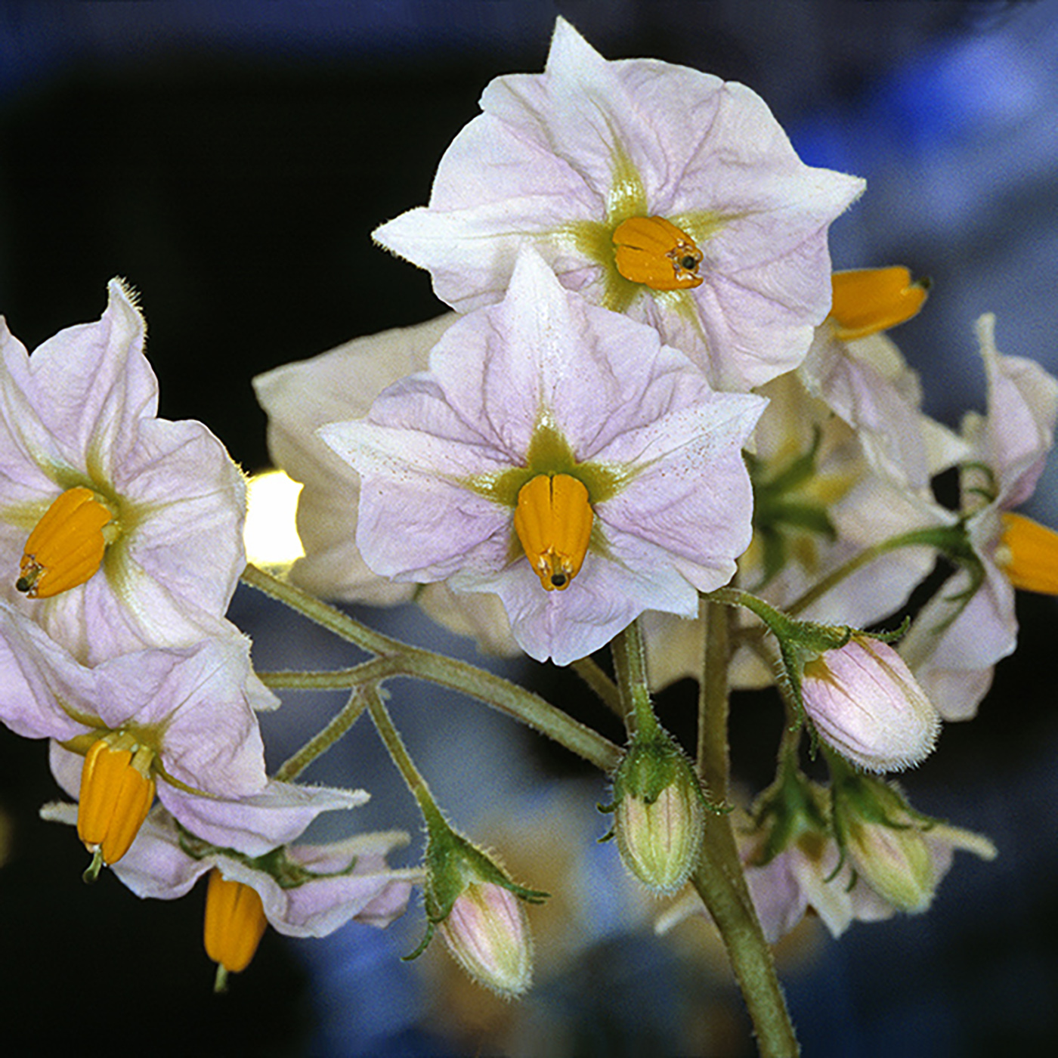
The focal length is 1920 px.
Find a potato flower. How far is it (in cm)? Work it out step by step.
Location: (555, 470)
Edges: (323, 428), (748, 505)
Apparent size = sqrt((748 - 323)**2 + (505 - 428)**2) = 432 px
Actual size ~ 2.9 cm
Depth = focal length * actual size / apparent size = 1920 * 2.9 / 432 = 12.9 cm
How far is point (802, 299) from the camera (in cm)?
13.2
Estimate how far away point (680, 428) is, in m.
0.125
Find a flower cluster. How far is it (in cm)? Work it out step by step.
Location: (541, 536)
Edges: (0, 669), (1052, 396)
Apparent size = sqrt((1052 - 0)**2 + (669 - 396)**2) = 1087 px
Actual size ~ 7.5 cm
Depth = focal length * actual size / apparent size = 1920 * 7.5 / 1087 = 13.2 cm
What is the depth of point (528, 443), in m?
0.128
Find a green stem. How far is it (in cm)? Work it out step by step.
Location: (726, 859)
Edges: (713, 592), (764, 1056)
Apparent size = sqrt((764 - 713)**2 + (1056 - 592)**2) = 467 px
Actual size ~ 3.5 cm
Depth = focal length * actual size / apparent size = 1920 * 3.5 / 467 = 14.4 cm
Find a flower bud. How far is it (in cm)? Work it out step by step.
Location: (477, 911)
Edges: (428, 818), (520, 994)
Apparent size = sqrt((520 - 428)**2 + (994 - 818)**2) = 199 px
Actual size ~ 1.4 cm
Depth = focal length * actual size / apparent size = 1920 * 1.4 / 199 = 13.5 cm
